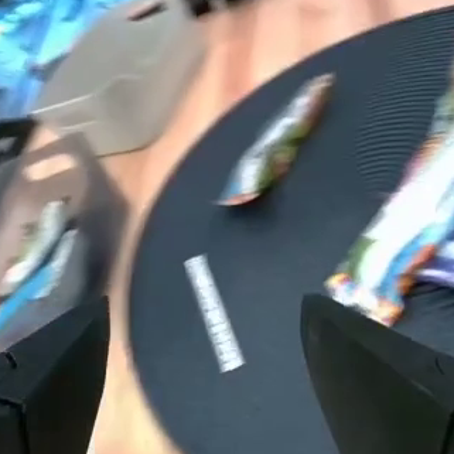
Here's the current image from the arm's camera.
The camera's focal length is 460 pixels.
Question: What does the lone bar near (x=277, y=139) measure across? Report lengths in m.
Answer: 0.031

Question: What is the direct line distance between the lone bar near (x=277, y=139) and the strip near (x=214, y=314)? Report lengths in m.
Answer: 0.142

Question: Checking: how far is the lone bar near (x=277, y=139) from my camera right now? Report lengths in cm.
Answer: 34.6

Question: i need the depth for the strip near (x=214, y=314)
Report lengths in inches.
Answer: 12.0

